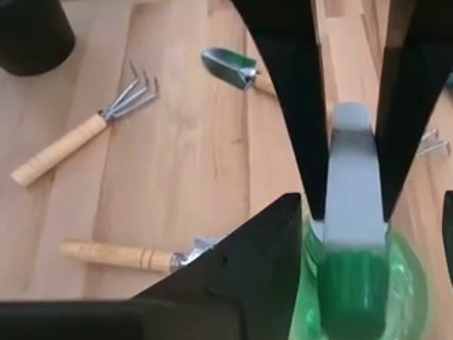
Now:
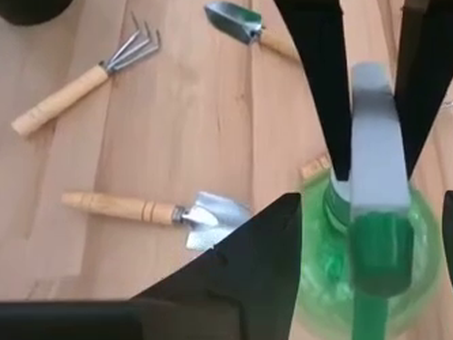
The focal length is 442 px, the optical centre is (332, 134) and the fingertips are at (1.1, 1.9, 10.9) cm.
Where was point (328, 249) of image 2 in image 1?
[307, 298]
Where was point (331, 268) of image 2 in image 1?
[311, 320]
